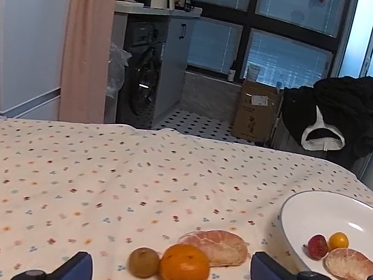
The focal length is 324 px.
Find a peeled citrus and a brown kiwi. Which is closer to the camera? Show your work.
Peeled citrus: pixel (215, 247), depth ≈ 30.9 cm
Brown kiwi: pixel (145, 262), depth ≈ 27.0 cm
Comparison: 27.0 < 30.9
Closer to the camera: brown kiwi
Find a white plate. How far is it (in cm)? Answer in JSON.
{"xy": [350, 212], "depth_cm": 38.9}
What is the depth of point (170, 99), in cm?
256.8
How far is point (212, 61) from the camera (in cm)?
274.9
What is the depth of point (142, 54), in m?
1.74
